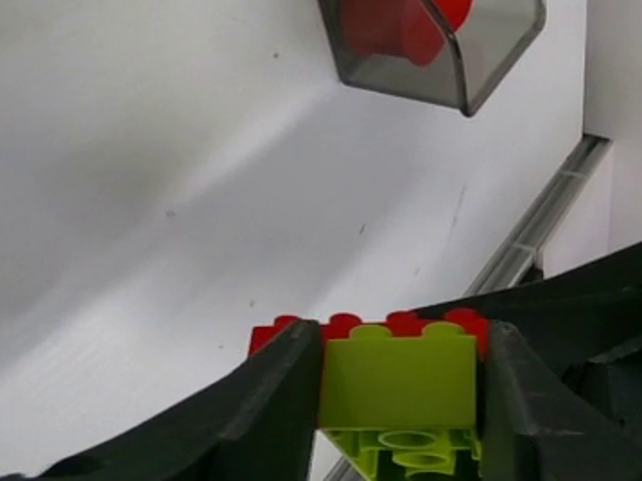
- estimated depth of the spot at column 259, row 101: 10.8 inches
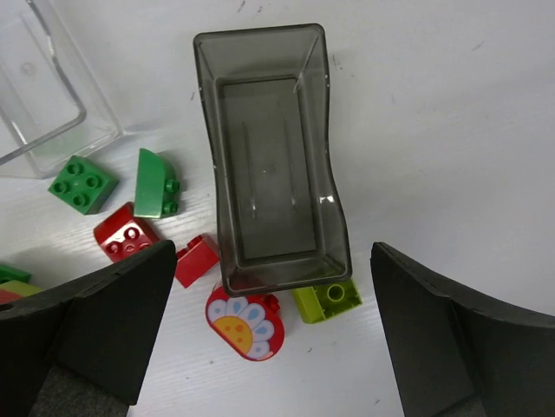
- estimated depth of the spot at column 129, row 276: 4.3 inches
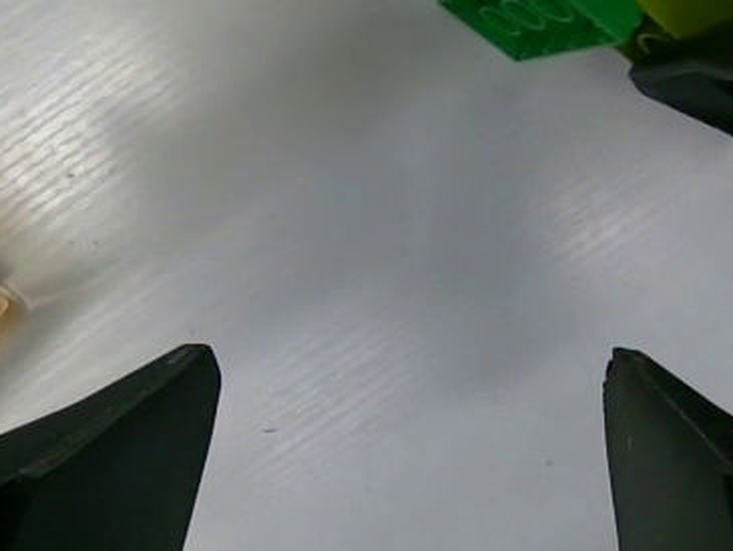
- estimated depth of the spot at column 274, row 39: 9.0 inches
